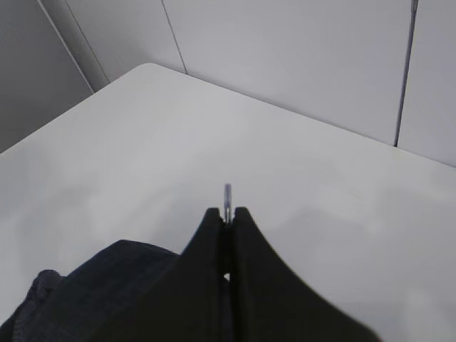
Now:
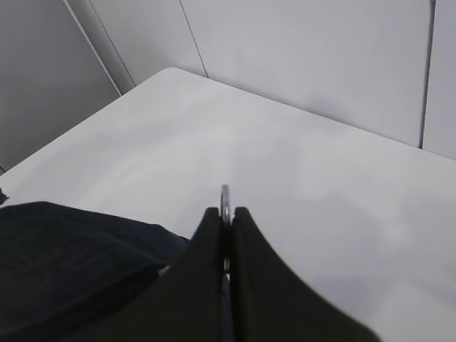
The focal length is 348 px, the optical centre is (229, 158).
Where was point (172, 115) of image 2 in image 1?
[152, 113]
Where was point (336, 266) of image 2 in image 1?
[321, 259]
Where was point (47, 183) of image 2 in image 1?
[21, 182]
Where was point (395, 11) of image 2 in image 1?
[376, 16]
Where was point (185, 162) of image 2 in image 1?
[168, 160]
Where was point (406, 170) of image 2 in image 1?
[383, 167]
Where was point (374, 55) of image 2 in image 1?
[355, 57]
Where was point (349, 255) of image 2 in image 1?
[333, 249]
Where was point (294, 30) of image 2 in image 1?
[277, 31]
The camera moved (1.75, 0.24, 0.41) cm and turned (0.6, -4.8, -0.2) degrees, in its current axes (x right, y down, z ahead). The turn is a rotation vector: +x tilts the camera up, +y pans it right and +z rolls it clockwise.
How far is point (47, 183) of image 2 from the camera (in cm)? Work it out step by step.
Same point in image 1: (21, 182)
Lens distortion: small
With the camera's turn undone = (21, 182) rotated by (-0.6, 4.8, 0.2) degrees = (59, 184)
Shift in x = 59 - 47 = 12 px
Pixels from centre = 59 - 229 = -170 px
Depth = (focal length * move right - pixels from centre * move ahead) / shift = (348 * 1.75 - (-170) * 0.41) / 12 = (609 - (-69.7)) / 12 = 678.7 / 12 = 56.6 cm
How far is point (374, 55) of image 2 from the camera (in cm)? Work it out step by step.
Same point in image 1: (355, 57)
Lens distortion: small
With the camera's turn undone = (355, 57) rotated by (-0.6, 4.8, 0.2) degrees = (389, 58)
Shift in x = 389 - 374 = 15 px
Pixels from centre = 389 - 229 = 160 px
Depth = (focal length * move right - pixels from centre * move ahead) / shift = (348 * 1.75 - 160 * 0.41) / 15 = (609 - 65.6) / 15 = 543.4 / 15 = 36.2 cm
